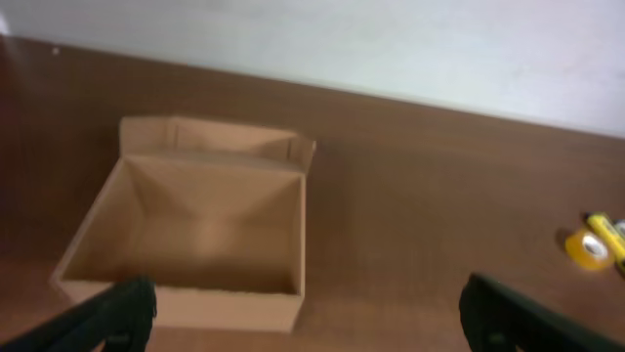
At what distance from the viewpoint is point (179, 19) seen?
0.569 metres

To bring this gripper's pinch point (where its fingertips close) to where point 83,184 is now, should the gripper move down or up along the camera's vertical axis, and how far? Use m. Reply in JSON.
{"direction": "up", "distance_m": 0.024}

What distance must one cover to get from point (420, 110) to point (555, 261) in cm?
34.4

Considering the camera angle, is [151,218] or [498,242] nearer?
[151,218]

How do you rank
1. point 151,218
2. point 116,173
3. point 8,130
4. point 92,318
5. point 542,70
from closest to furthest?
point 92,318 < point 116,173 < point 151,218 < point 8,130 < point 542,70

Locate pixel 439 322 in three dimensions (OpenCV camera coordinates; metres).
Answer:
(0.147, 0.170, 0.369)

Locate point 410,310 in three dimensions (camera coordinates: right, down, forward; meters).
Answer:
(0.114, 0.157, 0.372)

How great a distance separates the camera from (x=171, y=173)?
343 millimetres

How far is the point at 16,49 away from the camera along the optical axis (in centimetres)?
56.5

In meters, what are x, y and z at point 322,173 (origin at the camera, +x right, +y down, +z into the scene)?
(0.013, -0.005, 0.489)

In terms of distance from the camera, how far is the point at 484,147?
1.960ft

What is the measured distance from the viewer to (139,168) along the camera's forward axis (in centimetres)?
33.5

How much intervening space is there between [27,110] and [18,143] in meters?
0.072

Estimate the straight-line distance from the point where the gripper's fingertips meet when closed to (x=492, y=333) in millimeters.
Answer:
50

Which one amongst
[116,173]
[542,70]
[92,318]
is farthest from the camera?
[542,70]

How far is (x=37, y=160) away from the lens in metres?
0.423

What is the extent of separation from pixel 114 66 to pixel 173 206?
1.196 feet

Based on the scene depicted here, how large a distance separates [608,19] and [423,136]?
0.350m

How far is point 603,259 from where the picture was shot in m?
0.446

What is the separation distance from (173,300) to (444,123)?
56.3 centimetres

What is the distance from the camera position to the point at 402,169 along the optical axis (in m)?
0.523

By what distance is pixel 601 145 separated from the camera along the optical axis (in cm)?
66.7

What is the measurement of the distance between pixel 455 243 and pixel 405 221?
0.245 ft

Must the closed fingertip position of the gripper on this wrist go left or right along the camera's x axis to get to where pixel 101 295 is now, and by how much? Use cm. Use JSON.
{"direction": "left", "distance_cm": 5.1}

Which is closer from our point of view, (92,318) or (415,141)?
(92,318)

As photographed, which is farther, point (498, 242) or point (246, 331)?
point (498, 242)

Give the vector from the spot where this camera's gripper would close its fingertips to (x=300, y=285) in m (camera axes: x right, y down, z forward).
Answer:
(-0.011, 0.060, 0.179)
